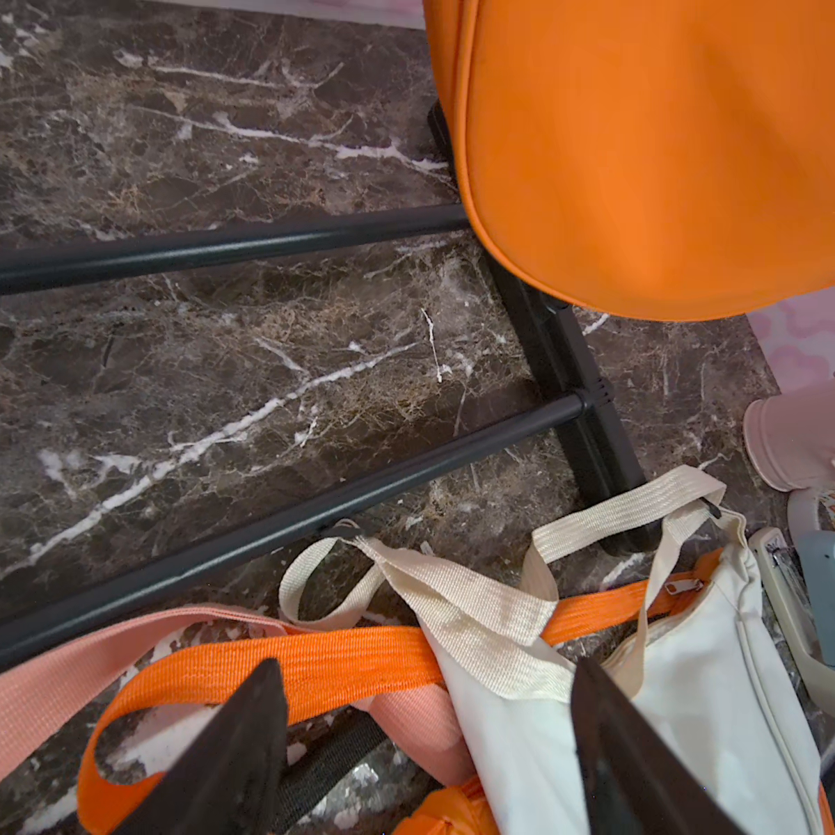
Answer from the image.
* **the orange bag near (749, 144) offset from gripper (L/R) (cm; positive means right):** 12
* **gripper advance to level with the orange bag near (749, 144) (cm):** 13
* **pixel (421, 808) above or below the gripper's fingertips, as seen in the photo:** below
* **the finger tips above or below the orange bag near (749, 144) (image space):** below
